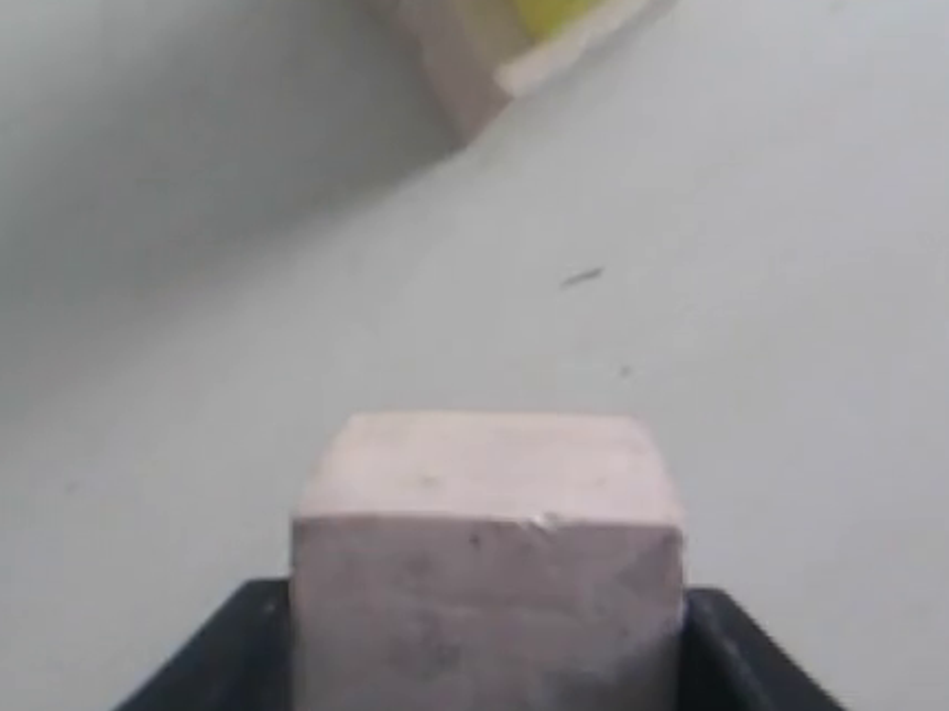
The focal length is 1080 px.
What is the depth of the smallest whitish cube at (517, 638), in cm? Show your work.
Real size ≈ 3.7 cm
Edge pixels: (295, 633), (676, 642)
Size in the image = sqrt((676 - 295)^2 + (642 - 633)^2) = 381 px
Depth = focal length * real size / size in the image = 1080 * 3.7 / 381 = 10.5 cm
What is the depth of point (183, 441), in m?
0.325
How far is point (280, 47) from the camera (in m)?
0.321
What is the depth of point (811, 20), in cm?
34.5
